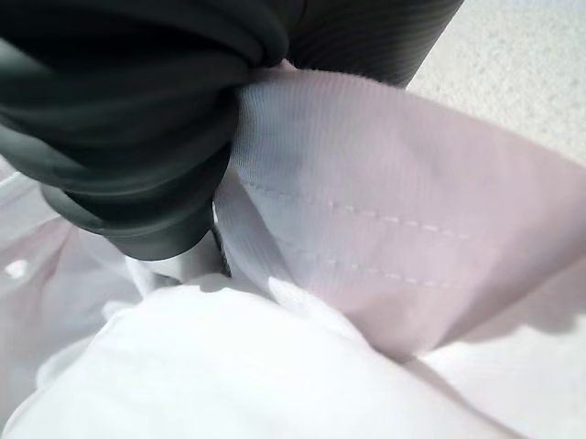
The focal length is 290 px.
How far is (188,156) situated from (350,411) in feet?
0.278

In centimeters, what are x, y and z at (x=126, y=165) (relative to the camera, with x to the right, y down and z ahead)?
(-3.3, -1.5, 6.2)

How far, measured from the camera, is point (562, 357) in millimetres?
101

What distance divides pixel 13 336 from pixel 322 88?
0.148m

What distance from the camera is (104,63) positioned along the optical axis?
5.0 cm

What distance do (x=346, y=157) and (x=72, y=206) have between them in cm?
7.0

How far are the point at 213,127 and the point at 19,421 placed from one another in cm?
12.3

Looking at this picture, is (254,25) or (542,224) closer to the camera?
(254,25)

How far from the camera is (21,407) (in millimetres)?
104

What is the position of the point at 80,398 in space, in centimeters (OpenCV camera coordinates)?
(-6.5, 5.4, 9.3)

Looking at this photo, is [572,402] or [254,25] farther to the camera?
[572,402]

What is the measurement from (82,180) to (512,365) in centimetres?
14.2

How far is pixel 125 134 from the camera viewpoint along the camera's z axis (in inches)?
2.29

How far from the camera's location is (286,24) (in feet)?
0.212

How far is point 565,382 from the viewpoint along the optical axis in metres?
0.098

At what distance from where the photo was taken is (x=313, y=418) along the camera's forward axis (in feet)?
0.281

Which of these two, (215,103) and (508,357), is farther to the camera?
(508,357)

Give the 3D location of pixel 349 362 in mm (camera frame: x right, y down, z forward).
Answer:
(21, 40, 89)

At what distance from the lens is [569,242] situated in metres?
0.096

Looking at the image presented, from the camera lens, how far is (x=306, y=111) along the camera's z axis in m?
0.071

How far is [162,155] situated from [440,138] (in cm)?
7.0
